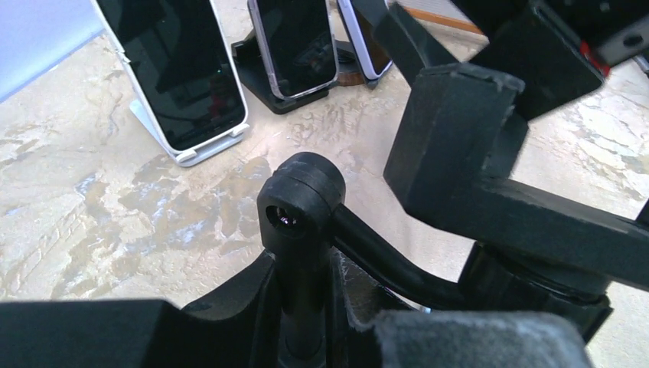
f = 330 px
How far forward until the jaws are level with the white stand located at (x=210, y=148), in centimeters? 13.1cm
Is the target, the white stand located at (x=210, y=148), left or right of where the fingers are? Left
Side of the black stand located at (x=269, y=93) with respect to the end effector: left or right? Left
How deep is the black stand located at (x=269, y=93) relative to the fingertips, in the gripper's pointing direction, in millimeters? 213mm
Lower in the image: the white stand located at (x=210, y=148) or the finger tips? The finger tips
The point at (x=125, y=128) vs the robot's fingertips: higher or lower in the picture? Higher
